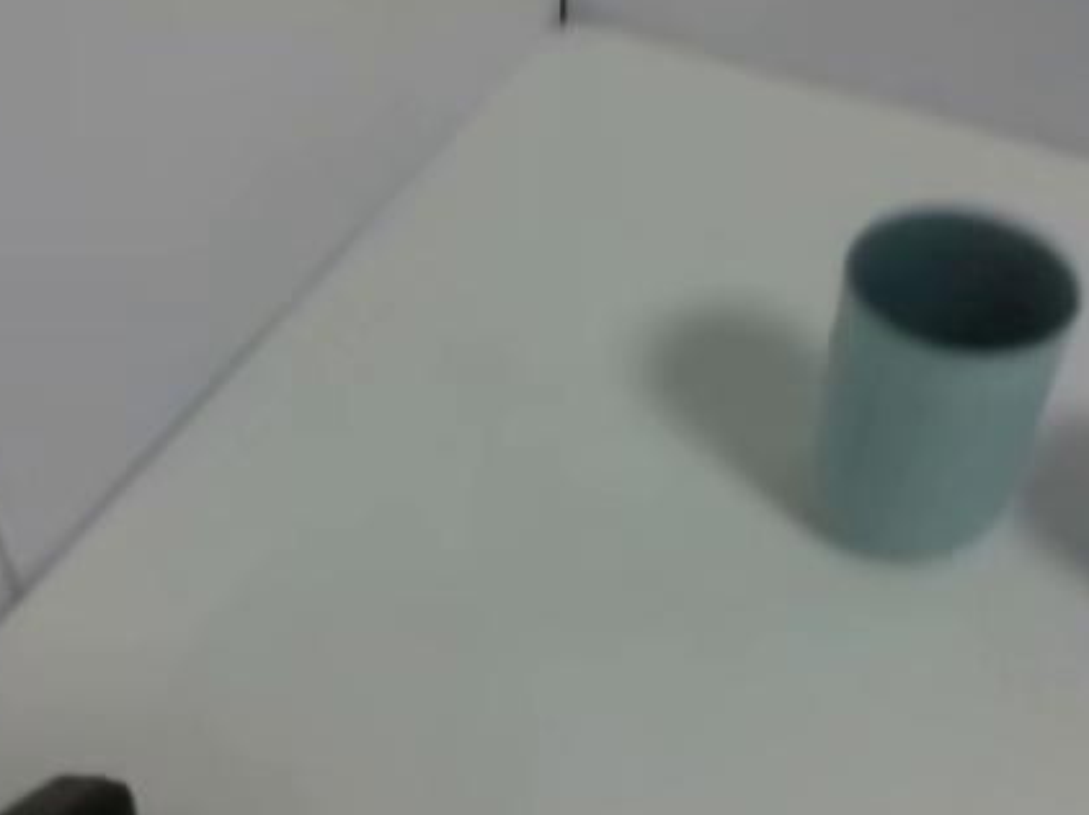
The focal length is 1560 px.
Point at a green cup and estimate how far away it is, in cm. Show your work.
Position in the image: (963, 303)
Endpoints: (909, 559), (976, 217)
Span in pixels = sqrt((976 - 909)^2 + (559 - 217)^2) = 349 px
Physical span ≈ 9.9 cm
Distance = focal length * physical span / span in pixels = 1560 * 9.9 / 349 = 44.3 cm
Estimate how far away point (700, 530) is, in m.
0.47
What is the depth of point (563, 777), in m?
0.40
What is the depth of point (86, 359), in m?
0.43
